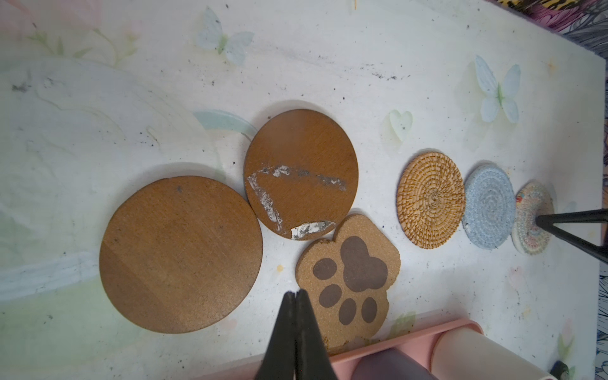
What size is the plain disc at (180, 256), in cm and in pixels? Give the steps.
True size ≈ 11.0 cm
Endpoints: (180, 176), (180, 333)
Size in pixels = 333 - 176 = 157 px
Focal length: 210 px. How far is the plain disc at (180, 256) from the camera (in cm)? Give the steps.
Distance = focal length × true size / size in pixels = 210 × 11.0 / 157 = 14.7 cm
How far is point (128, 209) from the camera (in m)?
0.15
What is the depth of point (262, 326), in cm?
19.1
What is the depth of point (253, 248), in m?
0.18
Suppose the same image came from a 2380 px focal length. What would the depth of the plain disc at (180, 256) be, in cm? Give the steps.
Distance = focal length × true size / size in pixels = 2380 × 11.0 / 157 = 166.8 cm
